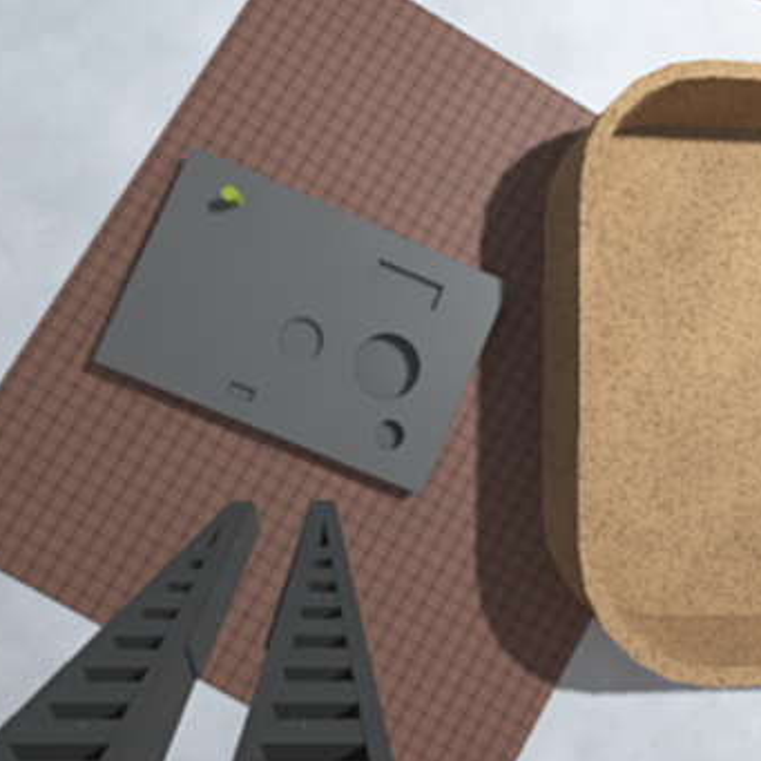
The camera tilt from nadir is 2°.
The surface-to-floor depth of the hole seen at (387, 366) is 0.4 in.
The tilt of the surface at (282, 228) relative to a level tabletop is 0°.
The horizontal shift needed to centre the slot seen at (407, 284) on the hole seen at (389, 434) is 3.0 in.
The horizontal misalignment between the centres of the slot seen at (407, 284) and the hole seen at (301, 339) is 2.3 in.
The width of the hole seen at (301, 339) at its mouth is 0.9 in.
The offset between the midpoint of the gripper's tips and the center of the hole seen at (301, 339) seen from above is 1.8 in.
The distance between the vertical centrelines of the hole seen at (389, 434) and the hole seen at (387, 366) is 1.3 in.
